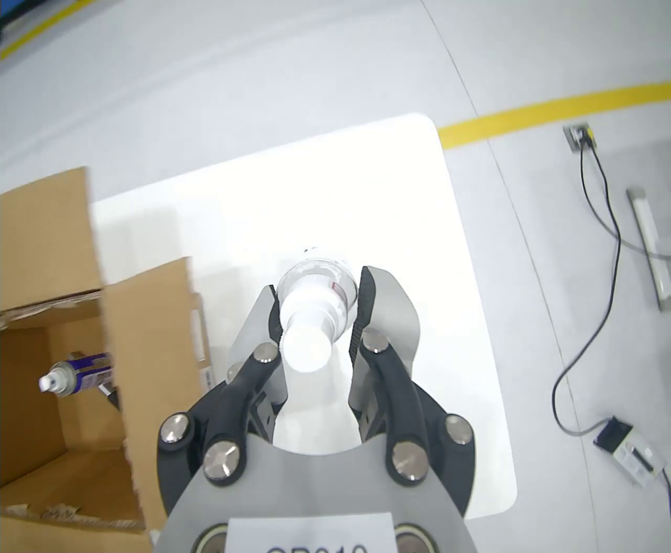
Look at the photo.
**Question:** Report the depth value at pixel (530, 154).
A) 3874 millimeters
B) 2407 millimeters
C) 1496 millimeters
D) 929 millimeters
**Answer:** D

**Question:** Report the depth value at pixel (176, 43).
A) 2425 millimeters
B) 760 millimeters
C) 1119 millimeters
D) 1647 millimeters
**Answer:** C

**Question:** Report the depth value at the spray can seen at (73, 377).
A) 945 millimeters
B) 297 millimeters
C) 530 millimeters
**Answer:** B

**Question:** Report the depth value at the wall socket seen at (577, 136).
A) 575 millimeters
B) 918 millimeters
C) 1467 millimeters
D) 360 millimeters
**Answer:** B

